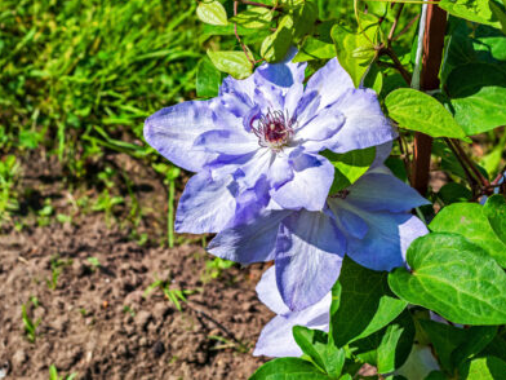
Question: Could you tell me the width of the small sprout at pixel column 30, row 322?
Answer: 1.6 cm

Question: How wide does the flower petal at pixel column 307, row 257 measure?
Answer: 3.8 cm

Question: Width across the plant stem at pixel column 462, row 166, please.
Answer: 0.4 cm

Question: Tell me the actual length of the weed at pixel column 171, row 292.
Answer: 5.0 cm

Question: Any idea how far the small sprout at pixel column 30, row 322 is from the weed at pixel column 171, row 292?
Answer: 14.0 cm

